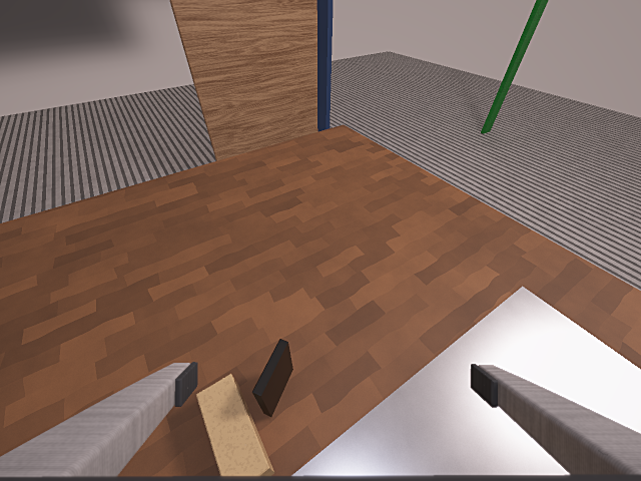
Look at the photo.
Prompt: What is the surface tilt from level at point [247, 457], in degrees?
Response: 0°

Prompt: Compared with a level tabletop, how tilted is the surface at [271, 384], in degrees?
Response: 89°

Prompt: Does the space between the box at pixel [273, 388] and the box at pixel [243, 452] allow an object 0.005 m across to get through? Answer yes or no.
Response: yes

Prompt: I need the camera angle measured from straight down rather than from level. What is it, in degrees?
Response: 45°

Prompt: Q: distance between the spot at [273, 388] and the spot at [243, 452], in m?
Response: 0.041 m

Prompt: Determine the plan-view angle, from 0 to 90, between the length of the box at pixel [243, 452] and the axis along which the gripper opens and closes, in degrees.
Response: 57°

